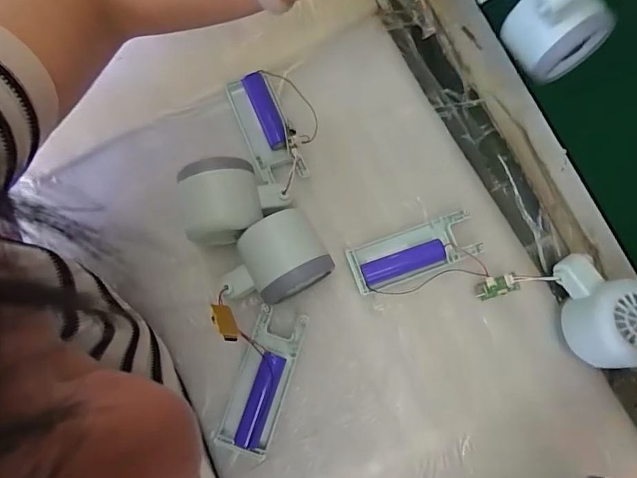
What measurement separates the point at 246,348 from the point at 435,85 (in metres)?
0.275

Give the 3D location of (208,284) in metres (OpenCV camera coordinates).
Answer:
(-0.088, 0.036, 0.345)

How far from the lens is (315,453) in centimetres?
31.5

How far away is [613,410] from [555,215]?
150 mm

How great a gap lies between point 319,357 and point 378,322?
0.052 meters

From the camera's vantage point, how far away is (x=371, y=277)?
0.333 meters

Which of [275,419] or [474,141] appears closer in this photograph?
[275,419]

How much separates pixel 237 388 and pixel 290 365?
0.044 meters

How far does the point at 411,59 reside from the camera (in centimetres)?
38.7

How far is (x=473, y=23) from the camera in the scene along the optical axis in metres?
0.397

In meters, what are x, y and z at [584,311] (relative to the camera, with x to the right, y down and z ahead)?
(0.186, 0.050, 0.302)

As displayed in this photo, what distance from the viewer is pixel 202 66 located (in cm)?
38.0

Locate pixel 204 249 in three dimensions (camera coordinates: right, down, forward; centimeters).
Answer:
(-9.1, 0.9, 34.6)

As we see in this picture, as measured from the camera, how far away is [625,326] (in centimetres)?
28.3

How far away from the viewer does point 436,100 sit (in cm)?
38.0

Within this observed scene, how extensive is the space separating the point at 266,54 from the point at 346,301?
0.736 feet

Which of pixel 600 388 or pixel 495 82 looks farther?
pixel 495 82

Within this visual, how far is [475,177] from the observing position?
369 millimetres

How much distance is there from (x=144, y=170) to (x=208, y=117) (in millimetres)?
71

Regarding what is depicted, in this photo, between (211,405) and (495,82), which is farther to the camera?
(495,82)

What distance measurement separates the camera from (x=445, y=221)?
34.9 centimetres
